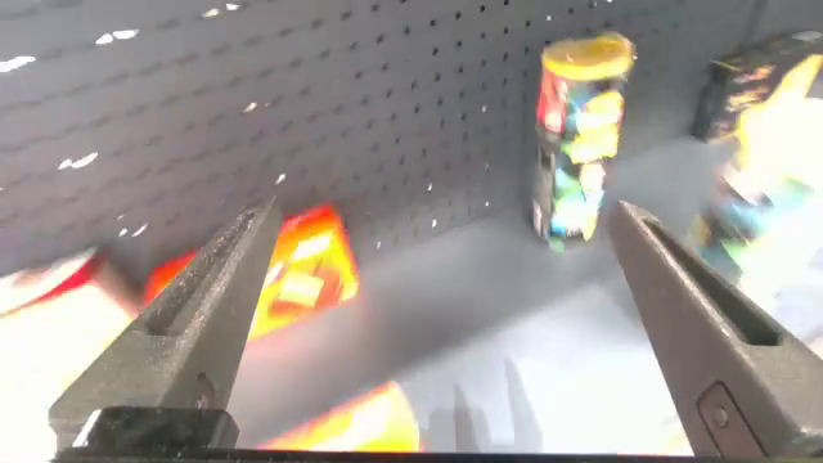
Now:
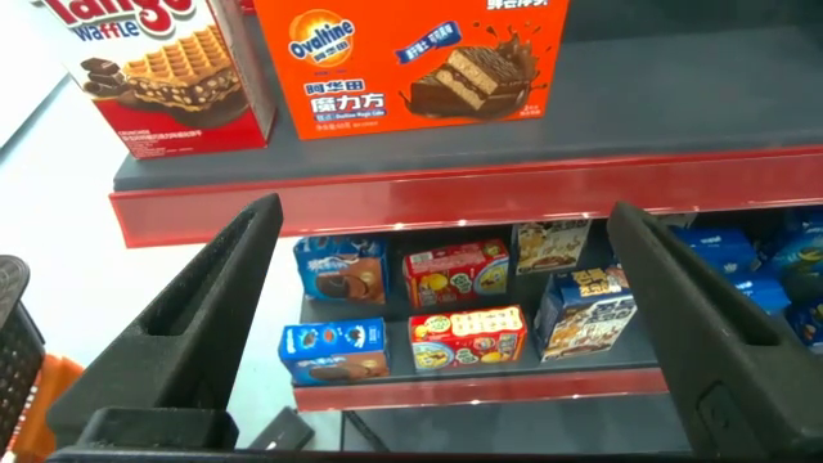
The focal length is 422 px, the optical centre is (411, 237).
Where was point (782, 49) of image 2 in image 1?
[591, 329]
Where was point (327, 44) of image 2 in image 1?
out of view
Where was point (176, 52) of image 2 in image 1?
out of view
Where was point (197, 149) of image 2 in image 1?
out of view
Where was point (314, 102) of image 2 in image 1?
out of view
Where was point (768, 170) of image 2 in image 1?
out of view
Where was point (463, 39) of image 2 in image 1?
out of view
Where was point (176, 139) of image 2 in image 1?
out of view
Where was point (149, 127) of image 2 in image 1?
out of view
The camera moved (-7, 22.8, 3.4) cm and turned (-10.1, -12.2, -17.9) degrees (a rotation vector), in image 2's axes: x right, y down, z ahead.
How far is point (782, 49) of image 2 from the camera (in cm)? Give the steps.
Match in image 1: (591, 329)
Lens distortion: small
Corrected for the turn = (591, 329) rotated by (10.1, 12.2, 17.9) degrees = (669, 329)
Parallax in y = 329 - 49 = 280 px
Pixels from centre = 329 - 237 = 92 px
Depth = (focal length × move down - pixels from centre × move ahead) / parallax = (422 × 22.8 - 92 × 3.4) / 280 = (9621.6 - 312.8) / 280 = 9308.8 / 280 = 33.2 cm
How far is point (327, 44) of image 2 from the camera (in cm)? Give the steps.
Match in image 1: out of view, so can't triangulate
Depth by eye ≈ 23.2 cm
